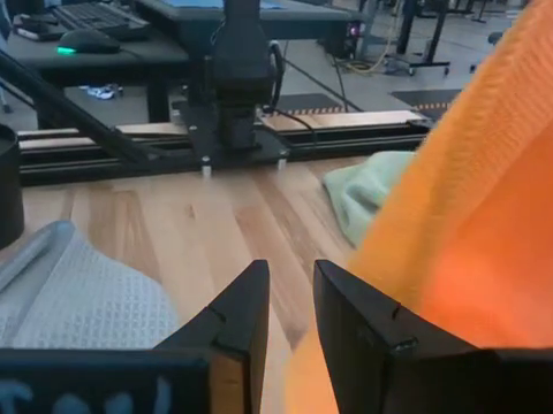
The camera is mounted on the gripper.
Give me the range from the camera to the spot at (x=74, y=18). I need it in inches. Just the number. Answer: 35.3
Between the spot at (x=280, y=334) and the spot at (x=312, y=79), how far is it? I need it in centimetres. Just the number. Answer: 402.3
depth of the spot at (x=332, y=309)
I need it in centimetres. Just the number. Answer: 8.8
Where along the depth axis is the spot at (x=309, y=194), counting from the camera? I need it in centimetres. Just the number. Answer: 48.0
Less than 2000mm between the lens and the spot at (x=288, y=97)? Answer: no
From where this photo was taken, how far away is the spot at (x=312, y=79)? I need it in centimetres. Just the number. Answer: 402.5
